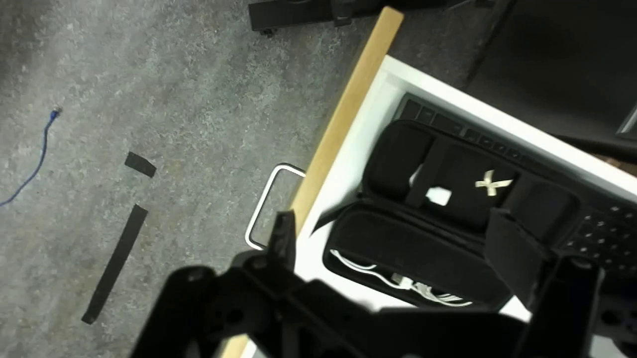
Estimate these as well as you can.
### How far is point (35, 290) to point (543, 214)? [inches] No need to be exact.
62 in

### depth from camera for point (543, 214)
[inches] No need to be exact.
16 in

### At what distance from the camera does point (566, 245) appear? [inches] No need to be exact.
17 in

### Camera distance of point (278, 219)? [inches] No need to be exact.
6 in

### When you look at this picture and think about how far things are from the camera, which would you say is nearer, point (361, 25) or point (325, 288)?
point (325, 288)

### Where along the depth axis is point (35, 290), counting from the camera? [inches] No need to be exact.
51 in

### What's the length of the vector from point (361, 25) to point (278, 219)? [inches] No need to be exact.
42 in

